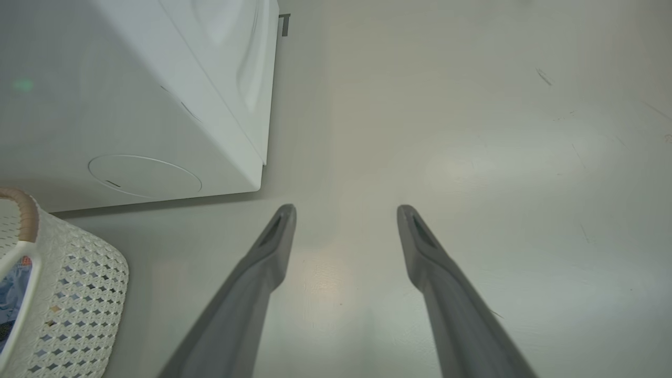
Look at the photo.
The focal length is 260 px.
camera depth of point (x=580, y=21) = 49.4 centimeters.
point (x=554, y=249)-to-floor near (x=473, y=131) depth gap = 9.3 centimeters.
straight-line distance the floor near (x=473, y=131) to point (x=588, y=91) = 22.4 centimeters.
distance between point (x=554, y=249) and point (x=181, y=91) = 42.3 centimeters.
point (x=404, y=24) depth (from camera) = 53.9 centimeters.
point (x=590, y=128) depth estimate = 37.8 centimeters.
foreground pick, point (x=181, y=91) vs point (x=609, y=162) = Point (x=181, y=91).
point (x=588, y=91) depth = 41.0 centimeters.
